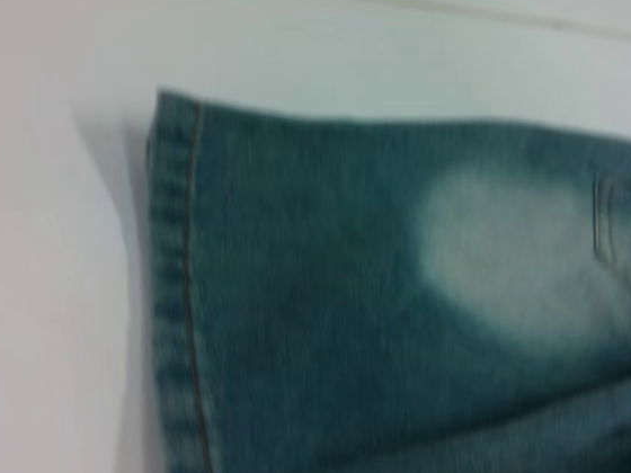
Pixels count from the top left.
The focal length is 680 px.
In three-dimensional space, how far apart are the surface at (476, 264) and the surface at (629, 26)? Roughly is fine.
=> I get 14 inches.
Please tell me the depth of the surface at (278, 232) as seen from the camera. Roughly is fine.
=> Somewhere near 11 inches.
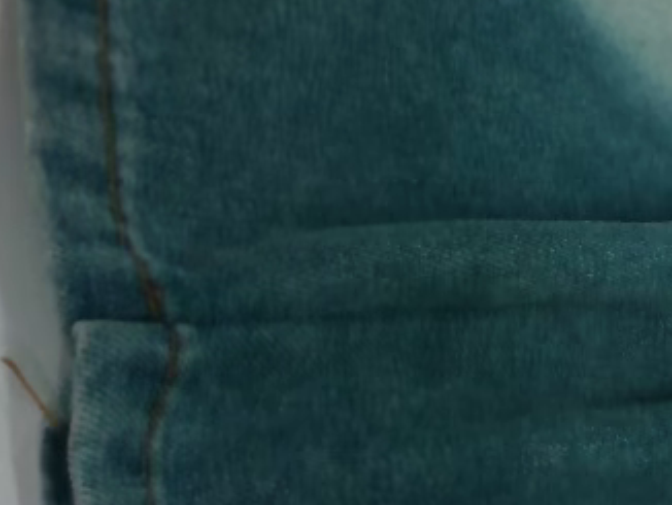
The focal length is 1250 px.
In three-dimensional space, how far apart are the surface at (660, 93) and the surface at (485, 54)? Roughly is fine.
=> I get 2 inches.
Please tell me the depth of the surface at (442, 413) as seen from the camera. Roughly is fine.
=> Somewhere near 9 inches.
